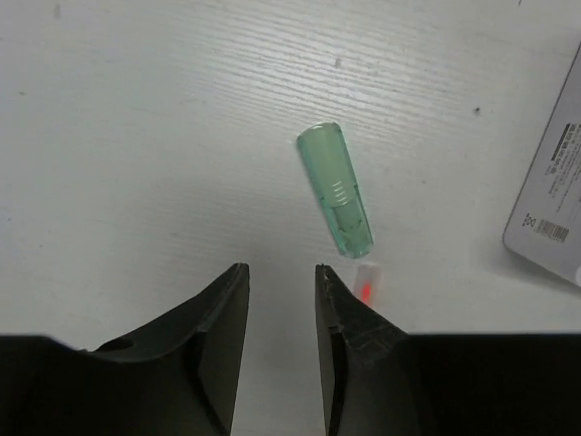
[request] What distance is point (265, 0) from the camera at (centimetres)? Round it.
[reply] ~23 centimetres
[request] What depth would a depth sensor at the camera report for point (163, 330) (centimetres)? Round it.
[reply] ~8 centimetres
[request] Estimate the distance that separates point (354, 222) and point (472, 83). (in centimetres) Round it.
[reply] ~11 centimetres
